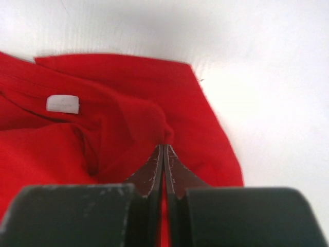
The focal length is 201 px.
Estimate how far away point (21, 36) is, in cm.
17.4
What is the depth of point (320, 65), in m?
0.19
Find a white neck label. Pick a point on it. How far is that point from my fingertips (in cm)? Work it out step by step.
Where the fingertips would meet: pixel (163, 150), depth ≈ 14.9 cm
White neck label: pixel (63, 103), depth ≈ 18.1 cm
Ahead = object depth - fingertip depth = 18.1 - 14.9 = 3.2 cm
Right of the fingertips ≈ -9.1 cm
Down from the fingertips ≈ -3.8 cm
Straight-line distance = sqrt(ahead^2 + right^2 + down^2) = sqrt(3.2^2 + (-9.1)^2 + (-3.8)^2) = 10.4 cm
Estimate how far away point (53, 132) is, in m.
0.17
